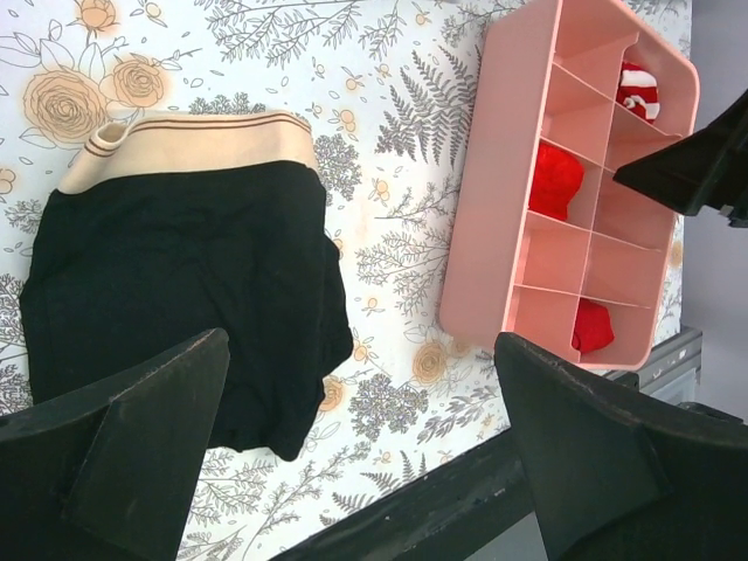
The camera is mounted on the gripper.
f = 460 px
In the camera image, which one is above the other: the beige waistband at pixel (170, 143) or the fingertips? the beige waistband at pixel (170, 143)
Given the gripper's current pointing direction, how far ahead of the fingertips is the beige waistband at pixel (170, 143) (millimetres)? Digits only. 156
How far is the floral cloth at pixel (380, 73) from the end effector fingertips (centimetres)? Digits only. 27.2
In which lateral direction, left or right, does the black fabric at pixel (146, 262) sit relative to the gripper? left
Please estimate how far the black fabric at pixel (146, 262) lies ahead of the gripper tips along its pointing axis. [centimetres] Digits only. 10.0
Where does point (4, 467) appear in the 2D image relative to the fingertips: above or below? below
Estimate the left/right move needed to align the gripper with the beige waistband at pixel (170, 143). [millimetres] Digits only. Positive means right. -116
